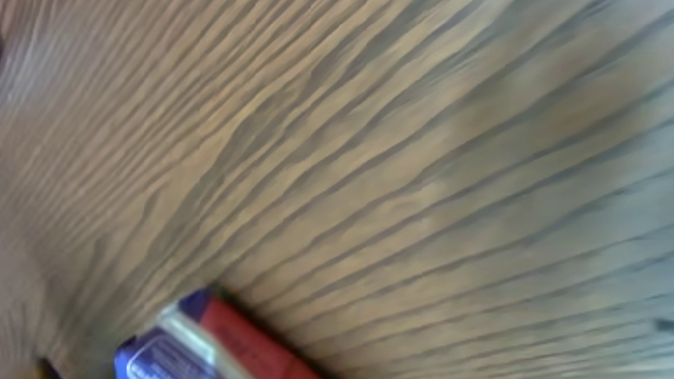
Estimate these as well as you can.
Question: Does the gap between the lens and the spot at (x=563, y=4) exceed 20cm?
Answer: No.

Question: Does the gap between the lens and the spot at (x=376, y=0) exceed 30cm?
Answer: No.

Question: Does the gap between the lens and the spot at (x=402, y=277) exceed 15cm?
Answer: Yes.

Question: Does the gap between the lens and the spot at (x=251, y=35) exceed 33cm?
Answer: No.

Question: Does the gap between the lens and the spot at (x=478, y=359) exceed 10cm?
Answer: Yes.

